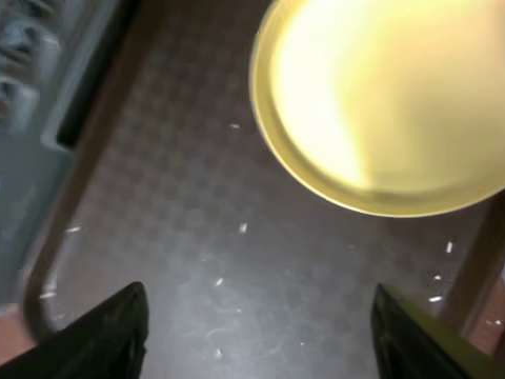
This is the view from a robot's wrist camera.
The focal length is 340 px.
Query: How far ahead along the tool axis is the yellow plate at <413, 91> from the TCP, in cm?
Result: 15.2
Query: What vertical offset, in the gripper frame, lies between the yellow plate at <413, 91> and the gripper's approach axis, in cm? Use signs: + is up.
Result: +3.7
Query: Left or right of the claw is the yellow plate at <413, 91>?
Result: right
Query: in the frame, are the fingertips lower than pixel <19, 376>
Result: no
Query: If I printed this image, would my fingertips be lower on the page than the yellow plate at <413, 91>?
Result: yes
